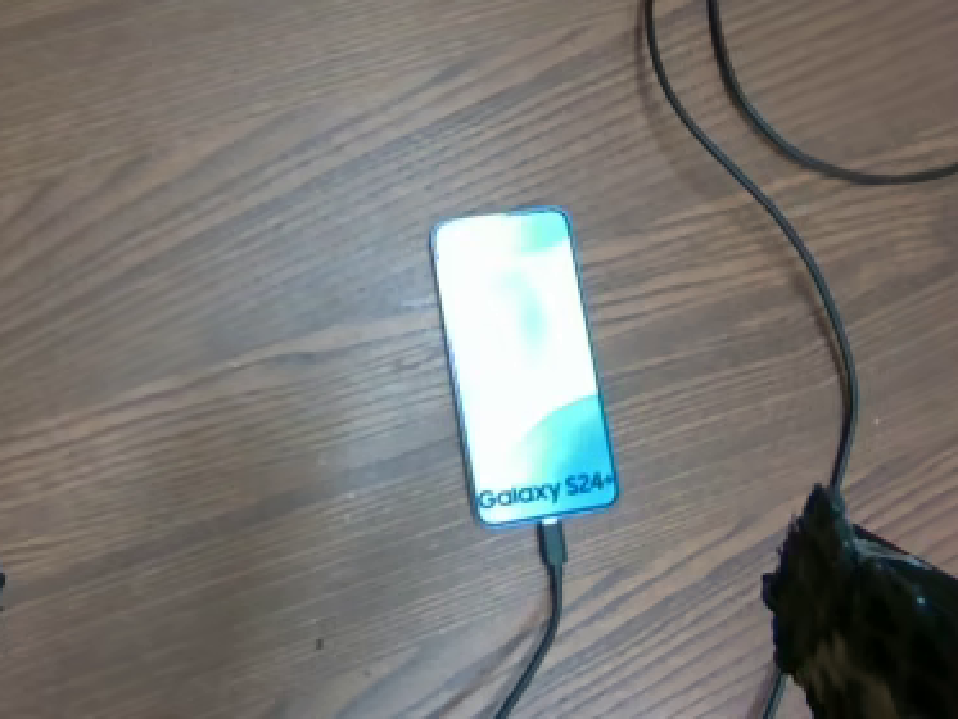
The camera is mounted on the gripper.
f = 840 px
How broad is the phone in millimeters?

around 73 millimetres

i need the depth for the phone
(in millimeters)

around 427 millimetres

